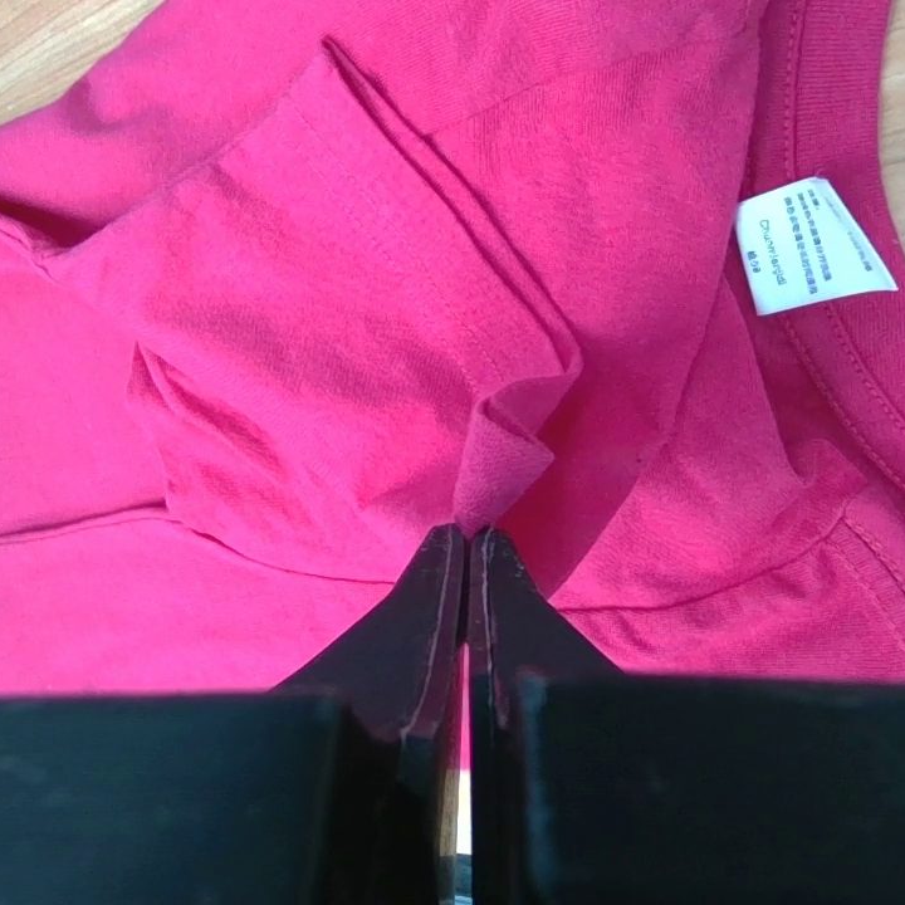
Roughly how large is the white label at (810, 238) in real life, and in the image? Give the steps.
True size: about 2.6 cm
Edges: (796, 181), (826, 300)
Size in pixels = sqrt((826 - 796)^2 + (300 - 181)^2) = 123 px
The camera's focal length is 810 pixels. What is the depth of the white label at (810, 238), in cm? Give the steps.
Distance = focal length * true size / size in pixels = 810 * 2.6 / 123 = 17.1 cm
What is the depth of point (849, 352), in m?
0.18
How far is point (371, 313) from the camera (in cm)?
21.6
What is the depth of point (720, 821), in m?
0.03
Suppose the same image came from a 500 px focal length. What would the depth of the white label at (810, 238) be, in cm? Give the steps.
Distance = focal length * true size / size in pixels = 500 * 2.6 / 123 = 10.6 cm
